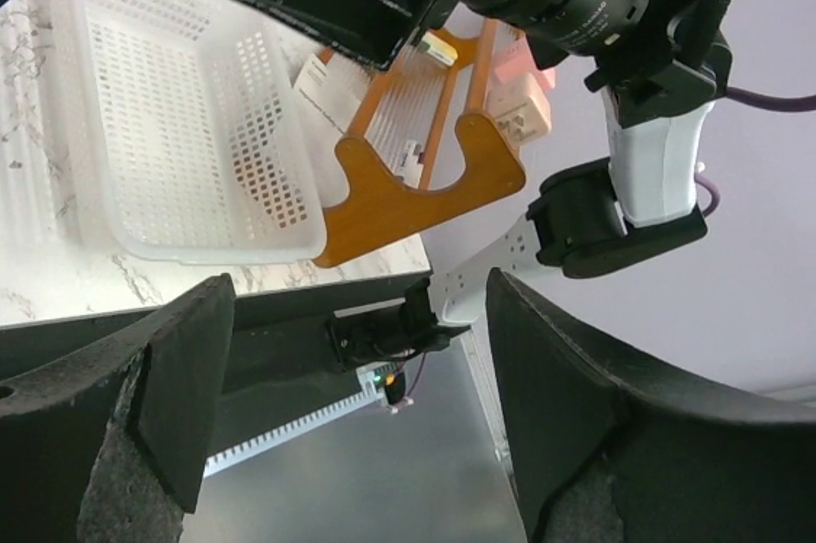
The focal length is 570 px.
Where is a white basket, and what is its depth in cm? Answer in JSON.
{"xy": [192, 170], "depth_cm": 65.3}
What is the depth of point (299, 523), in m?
0.591
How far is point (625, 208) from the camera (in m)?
0.477
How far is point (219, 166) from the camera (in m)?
0.688
